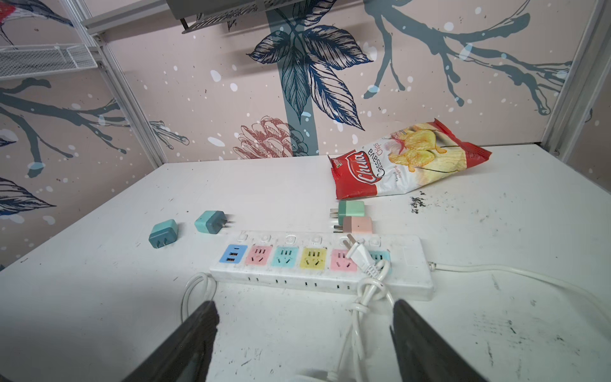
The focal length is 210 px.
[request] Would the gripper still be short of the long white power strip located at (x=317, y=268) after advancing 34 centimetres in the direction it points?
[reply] no
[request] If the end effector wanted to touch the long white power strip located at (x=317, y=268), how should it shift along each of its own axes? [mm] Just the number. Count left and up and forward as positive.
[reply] (-20, -130, 148)
